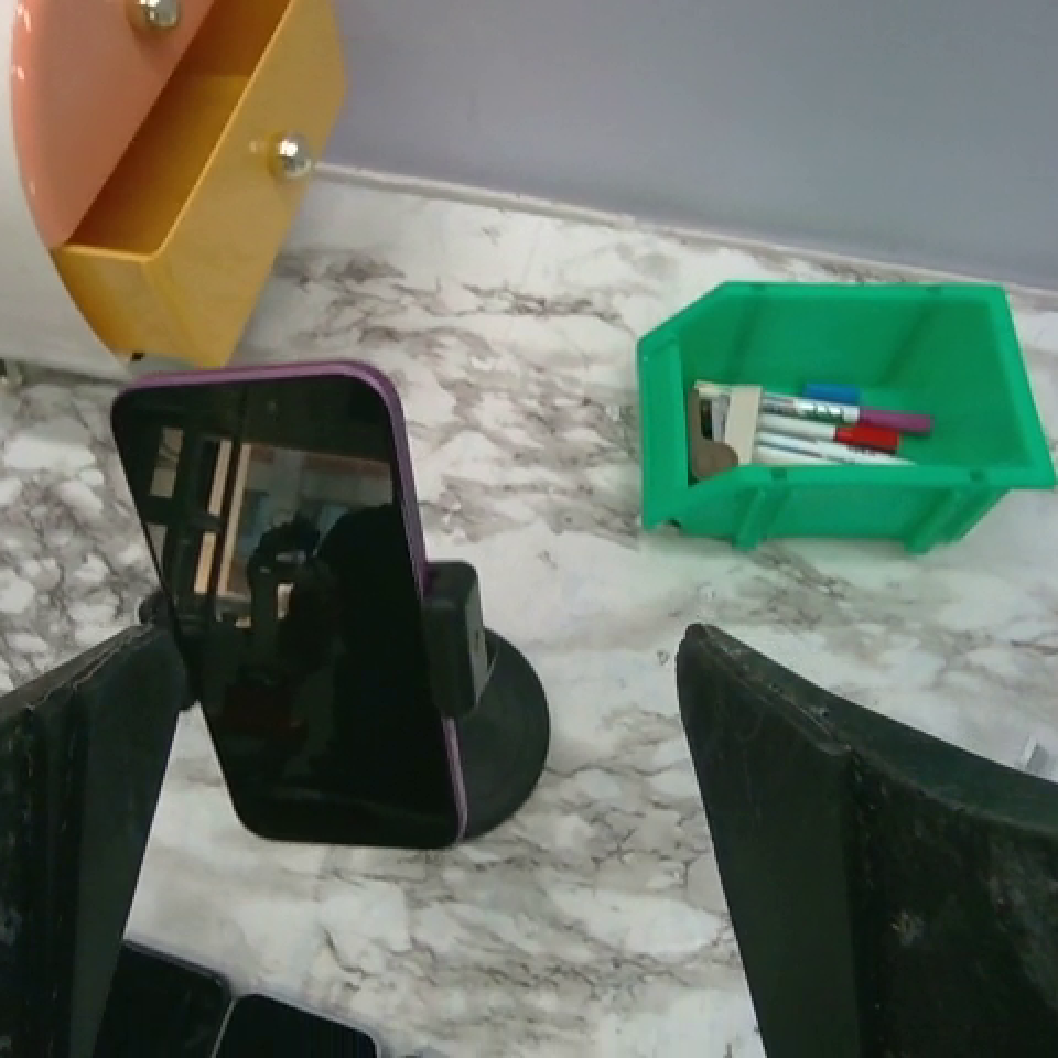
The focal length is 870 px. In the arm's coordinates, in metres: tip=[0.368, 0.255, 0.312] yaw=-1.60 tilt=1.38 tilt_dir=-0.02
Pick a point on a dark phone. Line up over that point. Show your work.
Dark phone: pixel (168, 1003)
Going straight down, the gripper lands at: (460, 786)
Gap right in the picture ≈ -0.143 m
Gap up in the picture ≈ -0.051 m
Picture right, in the arm's axes = (cos(yaw), sin(yaw)) = (cos(-1.60), sin(-1.60)) = (-0.029, -1.000)
Picture up, in the arm's axes = (-sin(yaw), cos(yaw)) = (1.000, -0.029)
Move = gap right × picture right + gap up × picture up = -0.143 × (-0.029, -1.000) + (-0.051) × (1.000, -0.029) = (-0.047, 0.144) m
Goal = tip + move = (0.368, 0.255) + (-0.047, 0.144) = (0.321, 0.399) m
Length of the move = √((-0.047)² + 0.144²) = 0.151 m
Lined up before the move (within 0.02 m)? 0.151 ≥ 0.02, so no
